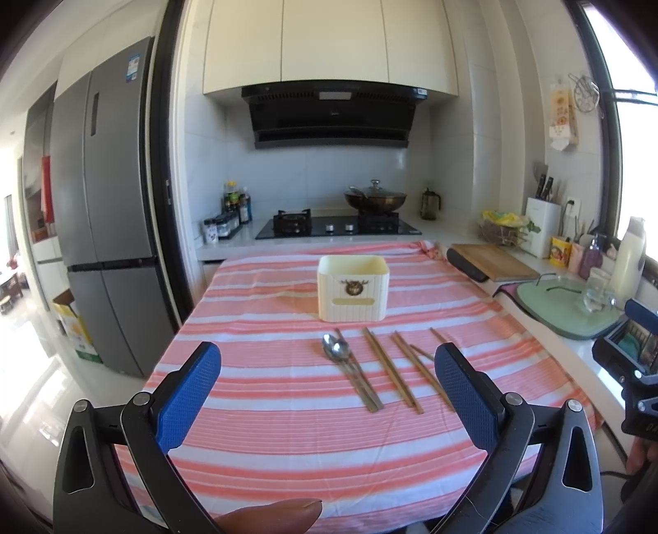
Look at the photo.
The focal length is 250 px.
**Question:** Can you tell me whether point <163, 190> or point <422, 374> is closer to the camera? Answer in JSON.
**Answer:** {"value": "point <422, 374>"}

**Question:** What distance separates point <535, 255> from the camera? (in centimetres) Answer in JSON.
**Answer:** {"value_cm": 82.7}

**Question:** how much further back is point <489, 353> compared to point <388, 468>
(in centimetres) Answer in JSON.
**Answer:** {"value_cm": 19.3}

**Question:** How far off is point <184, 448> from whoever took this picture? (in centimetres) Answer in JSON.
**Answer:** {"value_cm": 26.7}

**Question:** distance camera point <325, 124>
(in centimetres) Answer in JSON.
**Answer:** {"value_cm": 120.1}

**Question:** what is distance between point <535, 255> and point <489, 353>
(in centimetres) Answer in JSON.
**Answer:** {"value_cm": 71.9}

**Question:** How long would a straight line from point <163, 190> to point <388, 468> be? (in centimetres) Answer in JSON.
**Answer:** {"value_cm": 105.8}

